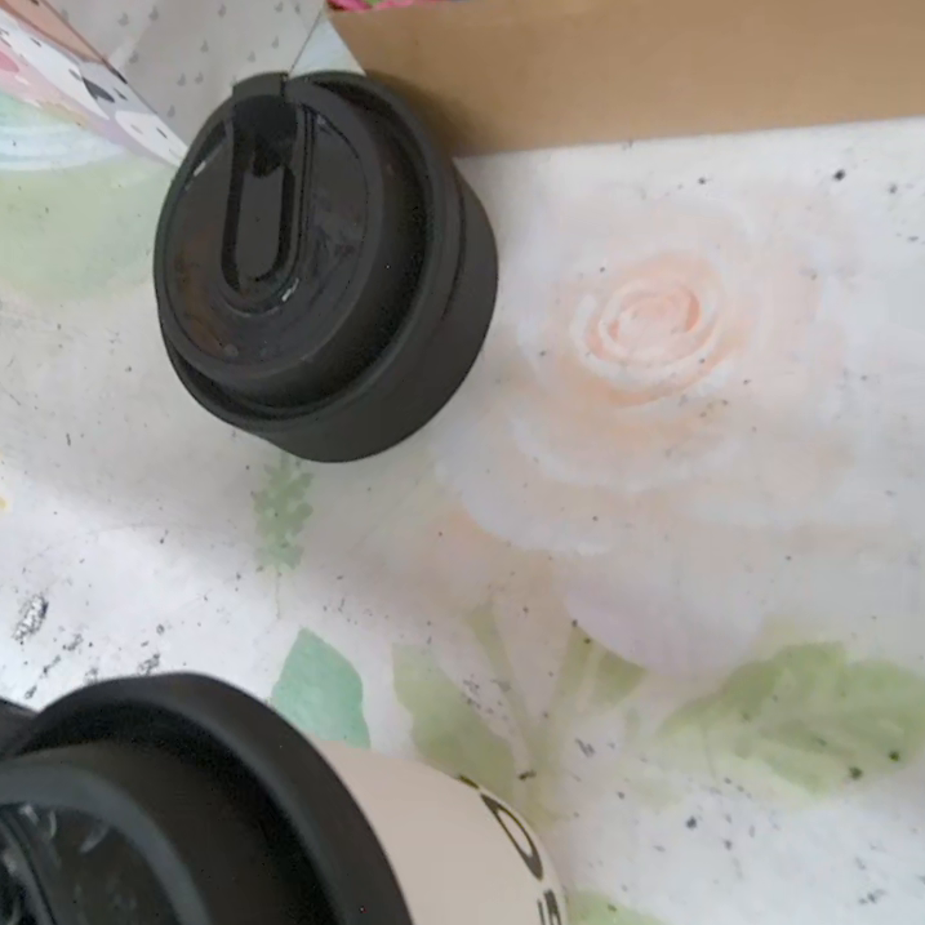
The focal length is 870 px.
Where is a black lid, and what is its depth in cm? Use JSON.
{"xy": [323, 240], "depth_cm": 20.4}
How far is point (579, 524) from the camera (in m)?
0.209
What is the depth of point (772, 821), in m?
0.177
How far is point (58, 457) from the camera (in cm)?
30.7
